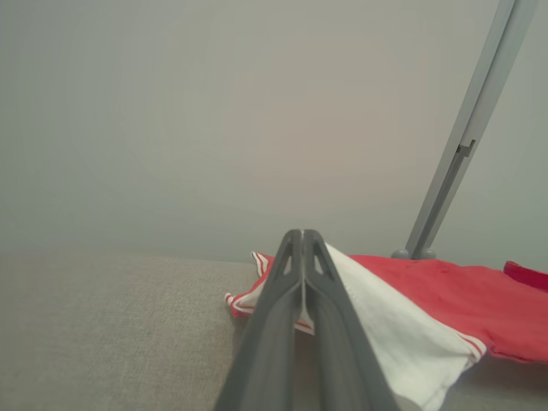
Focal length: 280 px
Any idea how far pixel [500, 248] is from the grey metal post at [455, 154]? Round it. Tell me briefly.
~12 inches
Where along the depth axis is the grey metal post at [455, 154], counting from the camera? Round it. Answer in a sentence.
The depth is 22 inches.
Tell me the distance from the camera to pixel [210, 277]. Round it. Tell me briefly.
11 inches from the camera.
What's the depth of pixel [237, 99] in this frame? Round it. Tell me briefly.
Close to 20 inches.
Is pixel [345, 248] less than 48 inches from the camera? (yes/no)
Yes.
